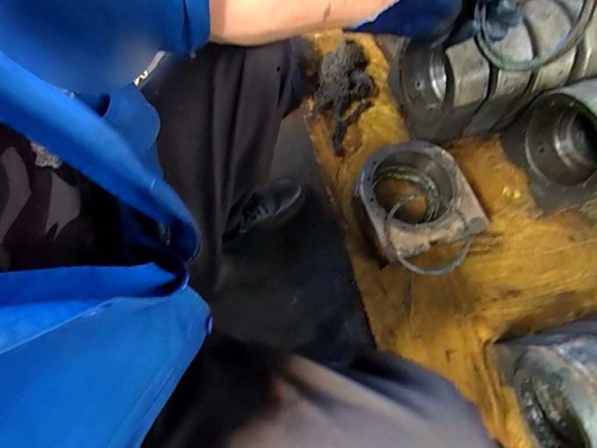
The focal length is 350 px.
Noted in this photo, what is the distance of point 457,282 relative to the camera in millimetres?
809

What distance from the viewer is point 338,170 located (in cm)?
88.8

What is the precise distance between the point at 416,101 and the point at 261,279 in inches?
23.48

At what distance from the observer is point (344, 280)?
2.617ft

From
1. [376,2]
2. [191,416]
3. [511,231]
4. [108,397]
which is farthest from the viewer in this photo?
[511,231]

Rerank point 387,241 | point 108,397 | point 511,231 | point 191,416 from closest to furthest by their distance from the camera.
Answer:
point 108,397 → point 191,416 → point 387,241 → point 511,231

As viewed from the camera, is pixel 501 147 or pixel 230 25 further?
pixel 501 147

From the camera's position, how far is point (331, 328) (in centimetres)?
76.6

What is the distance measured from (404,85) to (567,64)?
33.8 cm

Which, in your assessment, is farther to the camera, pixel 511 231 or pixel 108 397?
pixel 511 231

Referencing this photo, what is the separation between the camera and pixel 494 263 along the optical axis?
0.81m

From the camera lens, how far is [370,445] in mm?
272

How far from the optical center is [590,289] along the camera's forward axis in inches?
31.47

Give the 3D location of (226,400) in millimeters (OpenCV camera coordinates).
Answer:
(-73, 178, 358)

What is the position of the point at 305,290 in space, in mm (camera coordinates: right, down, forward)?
(16, 147, 784)

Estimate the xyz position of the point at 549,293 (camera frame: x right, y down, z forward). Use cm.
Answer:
(56.9, 15.8, 80.0)

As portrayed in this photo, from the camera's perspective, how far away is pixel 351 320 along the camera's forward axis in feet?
2.52

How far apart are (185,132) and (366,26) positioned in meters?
0.24

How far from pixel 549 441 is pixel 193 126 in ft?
2.57

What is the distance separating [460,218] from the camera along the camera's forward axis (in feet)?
2.42

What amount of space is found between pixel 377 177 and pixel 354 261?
21.0 cm

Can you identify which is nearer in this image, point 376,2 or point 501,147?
point 376,2

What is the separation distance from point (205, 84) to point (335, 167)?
0.53 meters
